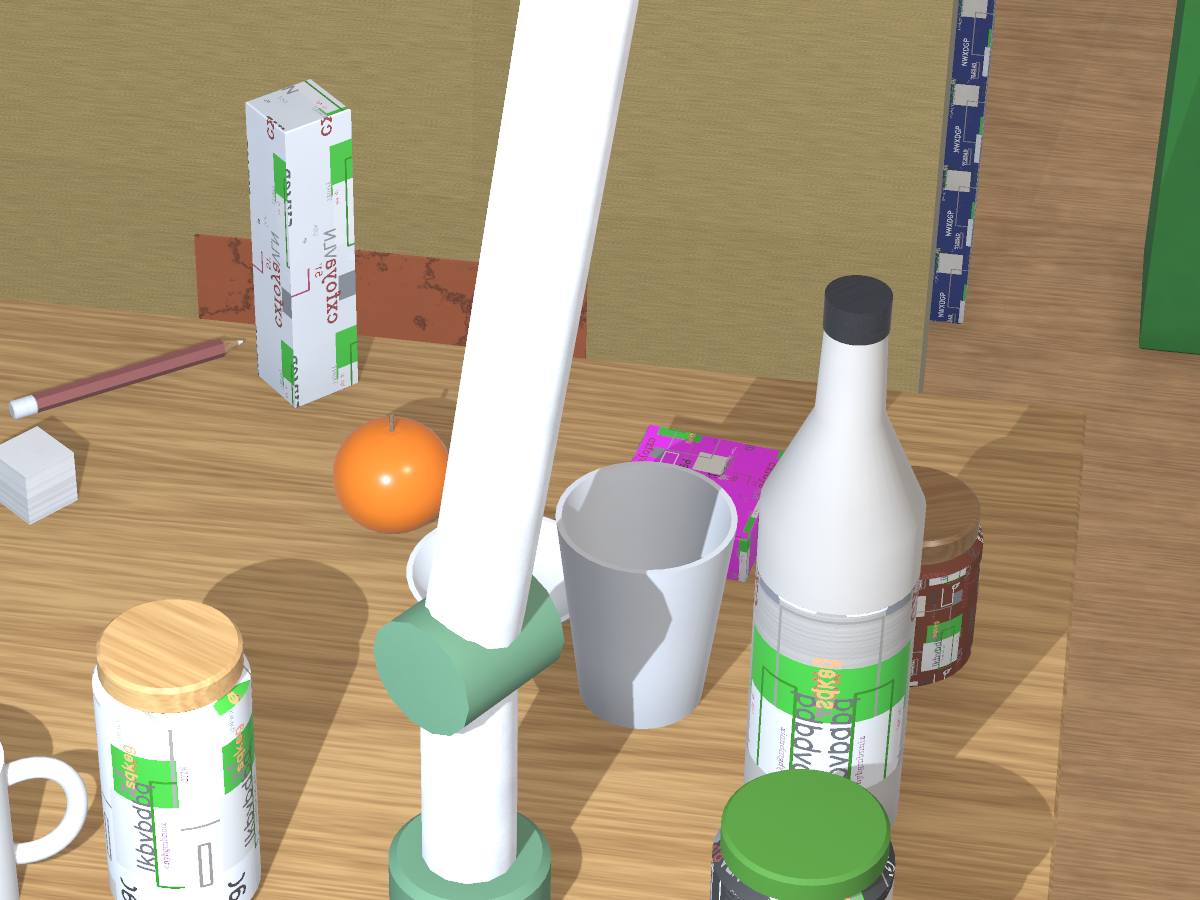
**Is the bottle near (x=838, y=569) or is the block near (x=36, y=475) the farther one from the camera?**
block

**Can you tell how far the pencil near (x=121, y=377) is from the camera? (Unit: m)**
2.01

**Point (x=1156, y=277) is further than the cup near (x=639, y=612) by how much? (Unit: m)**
1.67

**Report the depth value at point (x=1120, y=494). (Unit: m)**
3.28

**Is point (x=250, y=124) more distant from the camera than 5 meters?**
no

